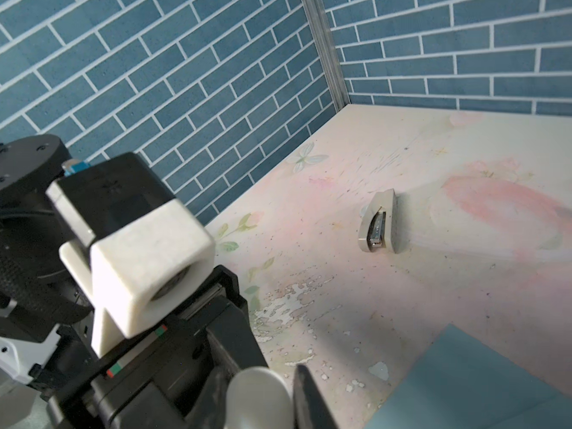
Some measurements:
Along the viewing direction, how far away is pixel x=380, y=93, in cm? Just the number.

76.3

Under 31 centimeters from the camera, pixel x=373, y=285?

No

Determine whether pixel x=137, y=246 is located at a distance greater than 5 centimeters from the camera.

Yes

